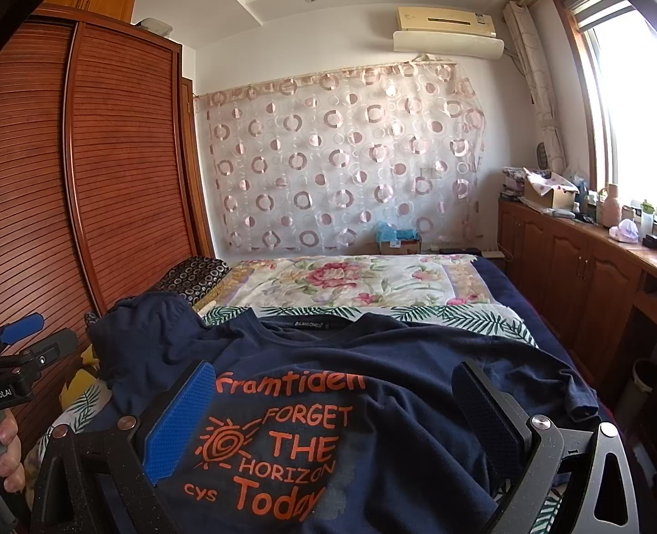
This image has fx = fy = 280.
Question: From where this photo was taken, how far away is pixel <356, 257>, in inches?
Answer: 59.7

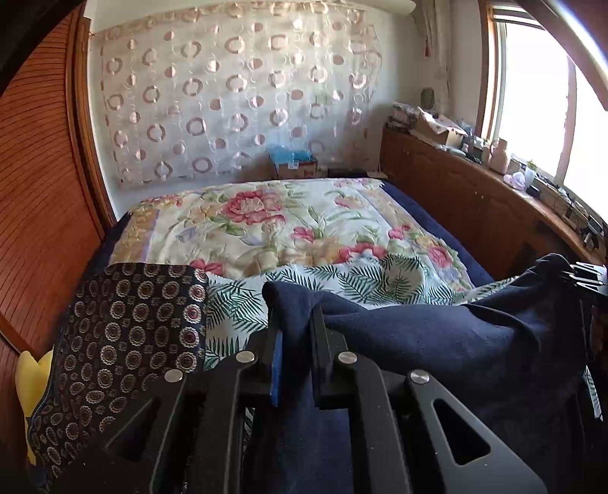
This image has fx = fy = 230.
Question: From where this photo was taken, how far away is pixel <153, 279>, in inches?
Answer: 6.5

